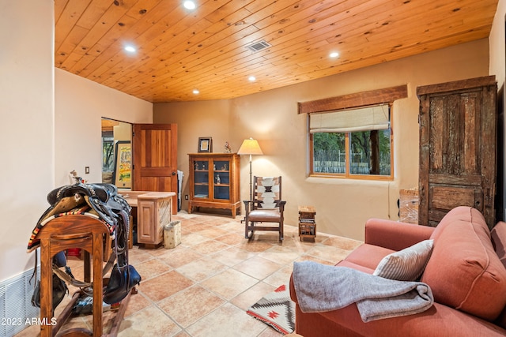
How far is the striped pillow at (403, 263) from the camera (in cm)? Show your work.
Edges: (372, 273), (432, 249)
Real size ≈ 32.2 cm
Size in the image = √((432 - 372)² + (273 - 249)²) = 65 px
Focal length ≈ 230 px
Depth = focal length × real size / size in the image = 230 × 32.2 / 65 = 113.9 cm
